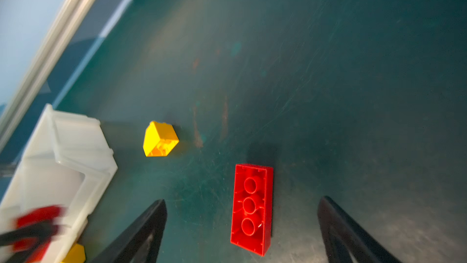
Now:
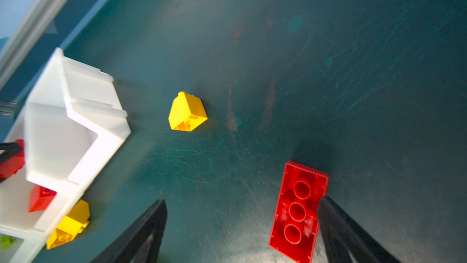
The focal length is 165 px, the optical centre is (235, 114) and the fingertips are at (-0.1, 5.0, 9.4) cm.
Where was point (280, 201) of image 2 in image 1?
[235, 199]
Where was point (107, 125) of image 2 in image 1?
[94, 164]
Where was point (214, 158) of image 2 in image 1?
[187, 175]
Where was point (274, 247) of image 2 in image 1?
[235, 242]
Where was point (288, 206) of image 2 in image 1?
[242, 202]
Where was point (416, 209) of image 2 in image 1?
[342, 182]
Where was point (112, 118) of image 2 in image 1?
[98, 158]
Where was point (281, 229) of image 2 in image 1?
[239, 224]
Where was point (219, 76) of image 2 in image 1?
[185, 102]
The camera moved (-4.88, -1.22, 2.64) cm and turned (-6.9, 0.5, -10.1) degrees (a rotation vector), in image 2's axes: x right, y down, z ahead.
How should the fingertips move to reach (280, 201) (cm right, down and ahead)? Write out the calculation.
Same point in image 1: (235, 199)
Lens distortion: small
Corrected for the turn = (235, 199) rotated by (6.9, -0.5, 10.1) degrees = (221, 174)
Parallax in x = 221 - 280 = -59 px
Pixels from centre = 221 - 235 = -14 px
Depth = (focal length * move right - pixels from centre * move ahead) / parallax = (165 * (-4.88) - (-14) * 2.64) / (-59) = (-805.2 - (-36.96)) / (-59) = -768.24 / (-59) = 13.0 cm
Right of the camera ~ 3.6 cm
Down from the camera ~ 6.4 cm
Offset = (right, down, depth) - fingertips = (3.6, 6.4, 13.0) - (-0.1, 5.0, 9.4) = (3.7, 1.4, 3.6) cm
If I closed now, would that point be between the fingertips? no
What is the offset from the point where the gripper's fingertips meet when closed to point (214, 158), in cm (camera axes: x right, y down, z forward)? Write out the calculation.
Same point in image 1: (187, 175)
Lens distortion: small
Corrected for the turn = (187, 175) rotated by (6.9, -0.5, 10.1) degrees = (179, 144)
Parallax in x = 179 - 214 = -35 px
Pixels from centre = 179 - 235 = -56 px
Depth = (focal length * move right - pixels from centre * move ahead) / parallax = (165 * (-4.88) - (-56) * 2.64) / (-35) = (-805.2 - (-147.84)) / (-35) = -657.36 / (-35) = 18.8 cm
Right of the camera ~ -2.3 cm
Down from the camera ~ 4.6 cm
Offset = (right, down, depth) - fingertips = (-2.3, 4.6, 18.8) - (-0.1, 5.0, 9.4) = (-2.2, -0.4, 9.4) cm
If I closed now, would that point be between the fingertips? no
